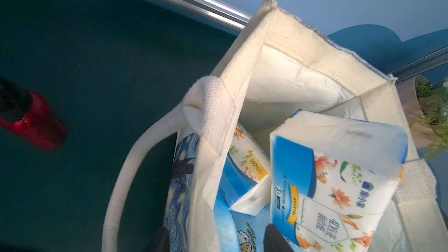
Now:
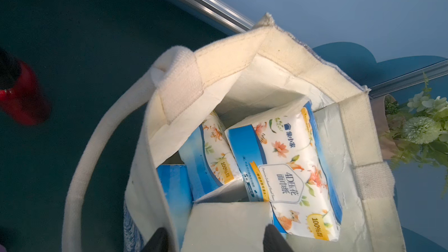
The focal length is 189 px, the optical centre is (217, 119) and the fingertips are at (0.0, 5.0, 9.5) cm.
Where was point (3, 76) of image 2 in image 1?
[13, 109]
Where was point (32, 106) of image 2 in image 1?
[49, 131]
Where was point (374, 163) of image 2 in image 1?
[407, 161]
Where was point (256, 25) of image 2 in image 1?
[260, 13]
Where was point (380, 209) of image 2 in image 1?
[420, 214]
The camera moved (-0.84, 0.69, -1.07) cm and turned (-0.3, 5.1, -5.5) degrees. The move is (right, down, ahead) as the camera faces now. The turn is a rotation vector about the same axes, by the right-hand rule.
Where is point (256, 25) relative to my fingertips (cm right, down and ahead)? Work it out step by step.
In image 1: (260, 13)
Lens distortion: small
With the camera's turn undone = (260, 13) rotated by (0.3, -5.1, 5.5) degrees = (253, 17)
Shift in y = 17 - 25 = -8 px, too small to triangulate
Depth ≈ 15.4 cm
Right of the camera ≈ 3.2 cm
Down from the camera ≈ -7.2 cm
From the fingertips = (right, down, depth) - fingertips = (3.2, -7.2, 15.4) - (0.0, 5.0, 9.5) = (3.2, -12.2, 5.9) cm
If I closed now, would that point be between the fingertips? no
